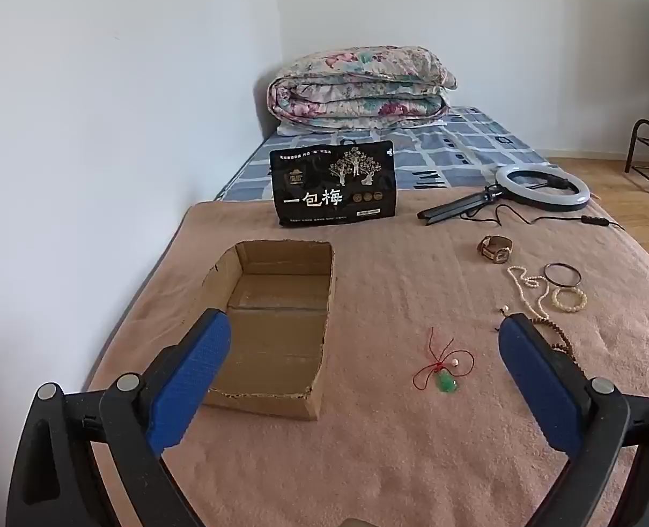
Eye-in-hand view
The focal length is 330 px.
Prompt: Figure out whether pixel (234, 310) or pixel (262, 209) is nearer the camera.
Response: Pixel (234, 310).

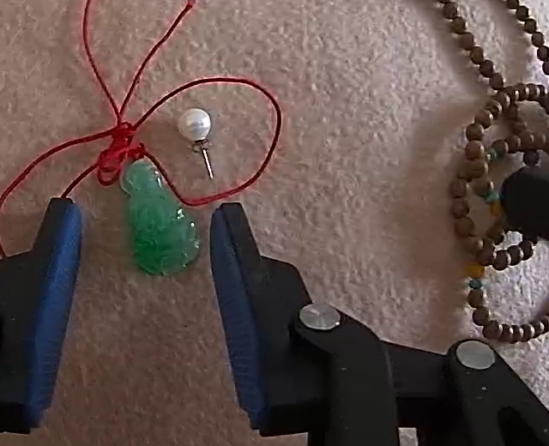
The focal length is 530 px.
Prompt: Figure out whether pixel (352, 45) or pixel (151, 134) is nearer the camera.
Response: Pixel (151, 134).

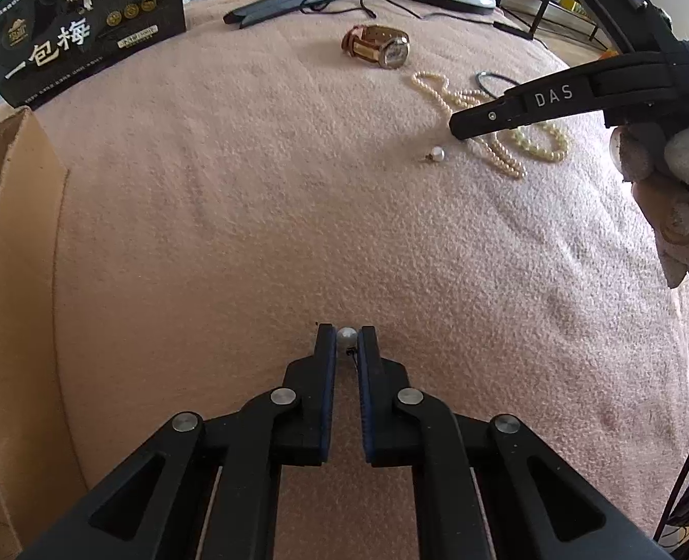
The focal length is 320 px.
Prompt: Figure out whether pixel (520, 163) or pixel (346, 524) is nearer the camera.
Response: Pixel (346, 524).

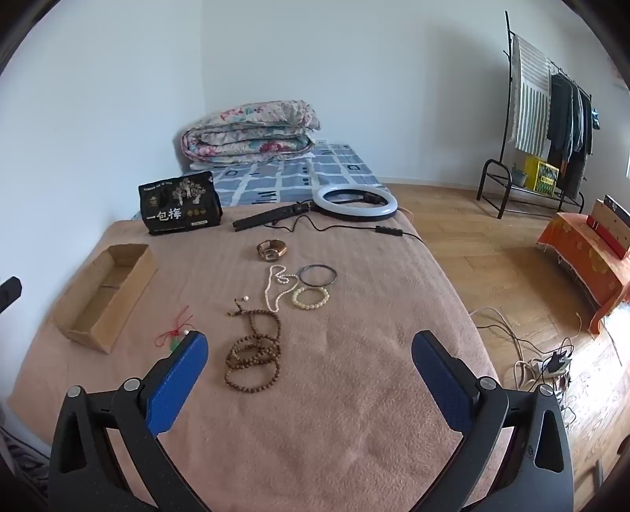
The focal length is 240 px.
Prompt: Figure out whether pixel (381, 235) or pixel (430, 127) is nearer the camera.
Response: Pixel (381, 235).

